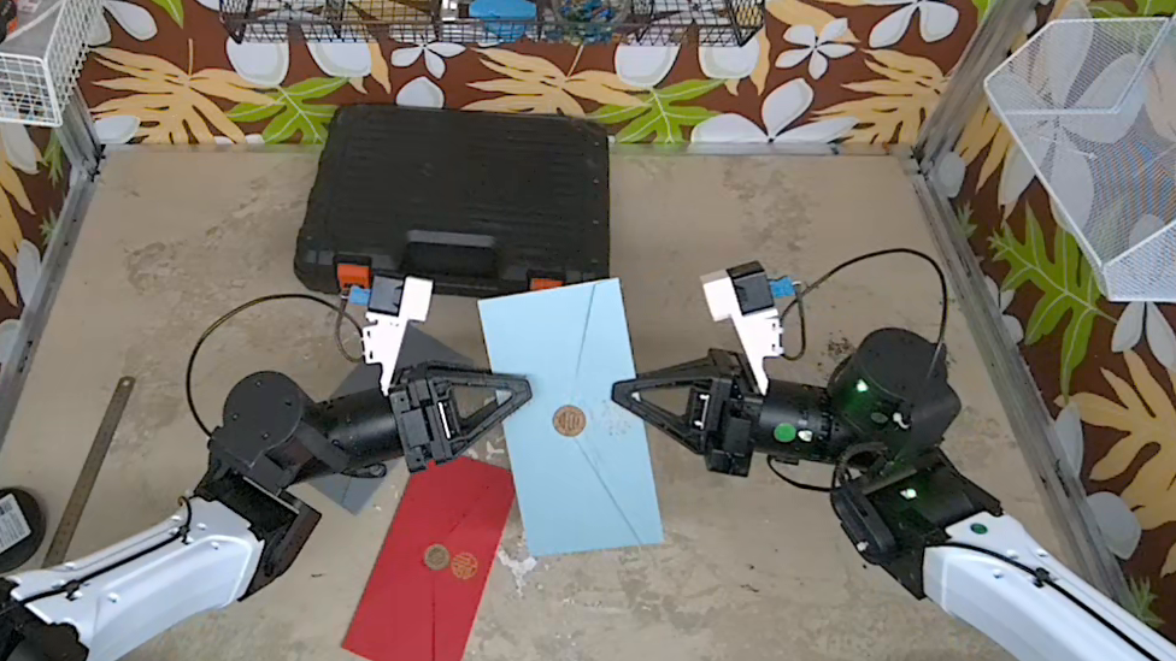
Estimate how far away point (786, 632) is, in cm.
83.7
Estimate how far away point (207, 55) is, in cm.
115.5
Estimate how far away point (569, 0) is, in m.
0.987
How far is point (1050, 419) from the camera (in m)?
1.026
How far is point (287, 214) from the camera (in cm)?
116.6
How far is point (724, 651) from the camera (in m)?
0.827
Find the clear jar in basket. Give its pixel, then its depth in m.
(592, 5), 0.975 m
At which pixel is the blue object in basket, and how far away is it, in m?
(506, 12), 0.961 m
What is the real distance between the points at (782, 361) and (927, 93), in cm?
72.1
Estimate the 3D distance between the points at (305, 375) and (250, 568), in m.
0.414
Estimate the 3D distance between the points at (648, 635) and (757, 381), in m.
0.339
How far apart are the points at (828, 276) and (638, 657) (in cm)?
41.7
